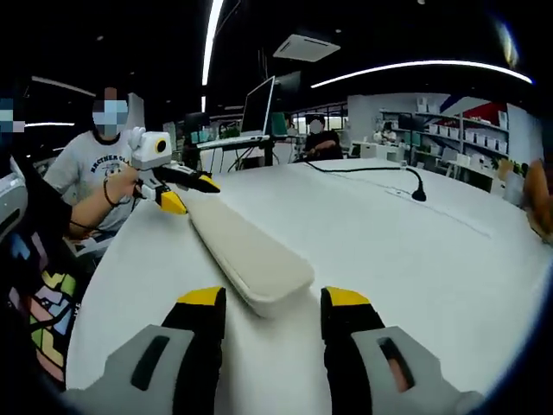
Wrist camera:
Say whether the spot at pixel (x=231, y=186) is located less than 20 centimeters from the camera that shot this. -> No.
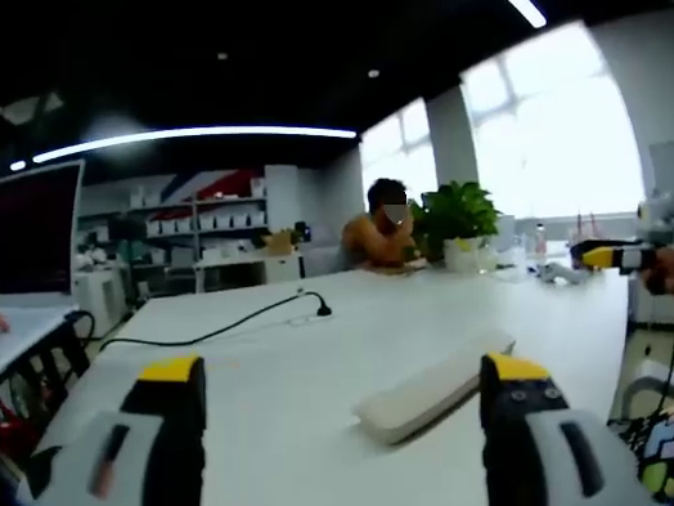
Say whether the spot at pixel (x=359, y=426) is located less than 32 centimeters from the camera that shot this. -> Yes.
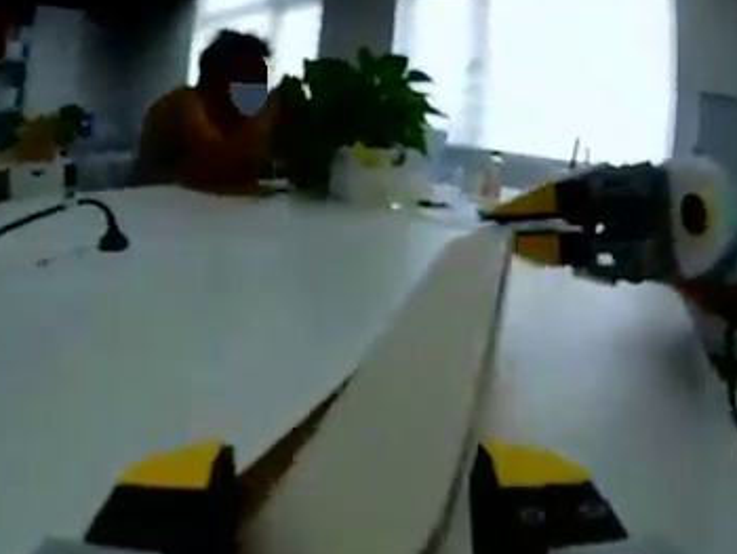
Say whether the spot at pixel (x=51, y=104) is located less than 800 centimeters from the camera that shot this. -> Yes.
